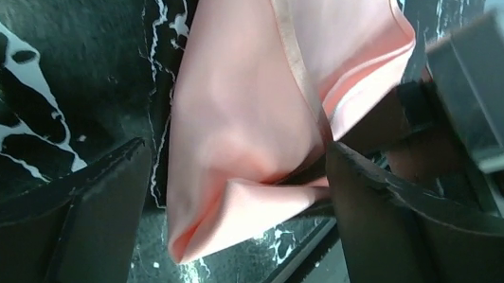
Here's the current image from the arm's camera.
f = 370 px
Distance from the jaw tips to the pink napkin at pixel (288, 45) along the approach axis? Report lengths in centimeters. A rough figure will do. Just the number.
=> 7
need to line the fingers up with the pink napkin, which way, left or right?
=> right
